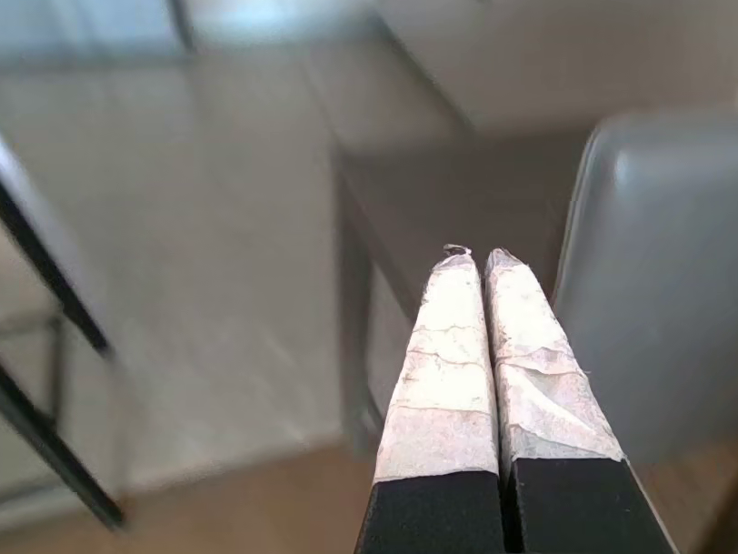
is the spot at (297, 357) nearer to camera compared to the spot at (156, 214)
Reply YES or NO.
YES
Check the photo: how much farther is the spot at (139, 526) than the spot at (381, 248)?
396 mm
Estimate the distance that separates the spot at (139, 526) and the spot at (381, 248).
666 mm
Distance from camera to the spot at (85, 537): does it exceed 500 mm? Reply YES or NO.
YES
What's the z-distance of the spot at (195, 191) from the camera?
1556 mm
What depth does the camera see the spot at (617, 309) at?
259 mm
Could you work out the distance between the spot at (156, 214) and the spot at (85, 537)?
803 mm
